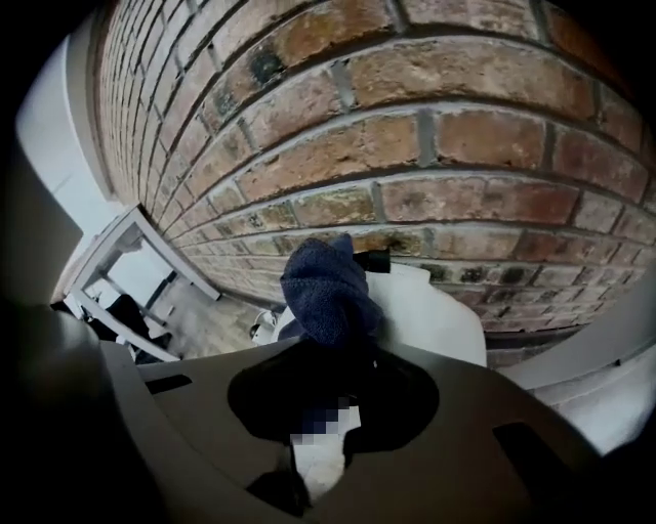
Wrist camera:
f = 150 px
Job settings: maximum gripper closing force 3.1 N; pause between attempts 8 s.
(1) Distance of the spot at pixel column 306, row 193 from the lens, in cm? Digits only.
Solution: 17.8
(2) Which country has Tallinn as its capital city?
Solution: Estonia
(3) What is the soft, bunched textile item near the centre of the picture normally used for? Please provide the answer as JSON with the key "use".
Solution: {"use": "wiping or drying surfaces and objects"}
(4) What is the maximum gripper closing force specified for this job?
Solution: The maximum gripper closing force is 3.1 N.
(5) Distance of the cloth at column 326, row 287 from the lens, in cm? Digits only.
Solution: 9.8
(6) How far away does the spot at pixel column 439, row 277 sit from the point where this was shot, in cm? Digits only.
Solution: 20.4
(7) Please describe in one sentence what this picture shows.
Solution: A wide-angle view from a gripper shows a bunched dark blue cloth in front of a brick wall, with a white object beside it and a pale frame standing on the floor to the left.
